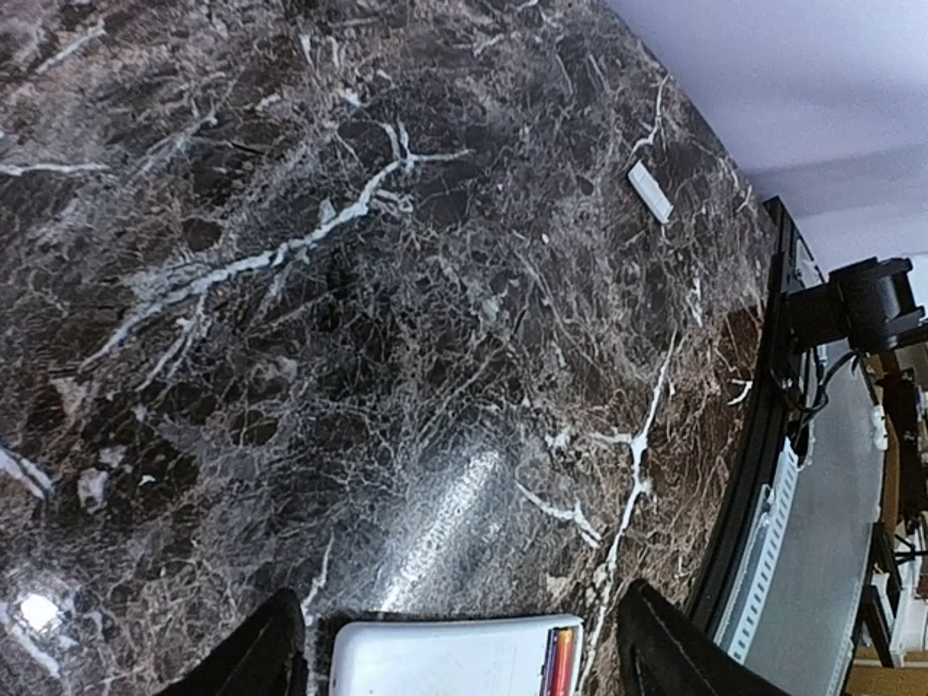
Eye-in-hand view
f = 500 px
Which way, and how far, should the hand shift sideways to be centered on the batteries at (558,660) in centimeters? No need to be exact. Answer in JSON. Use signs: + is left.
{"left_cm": -5}
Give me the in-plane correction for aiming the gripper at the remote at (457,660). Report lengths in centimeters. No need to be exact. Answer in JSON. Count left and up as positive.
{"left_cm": 0, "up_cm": -11}
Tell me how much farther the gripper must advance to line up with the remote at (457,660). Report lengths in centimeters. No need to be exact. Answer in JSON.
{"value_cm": 5}
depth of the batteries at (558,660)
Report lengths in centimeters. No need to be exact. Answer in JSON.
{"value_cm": 22}
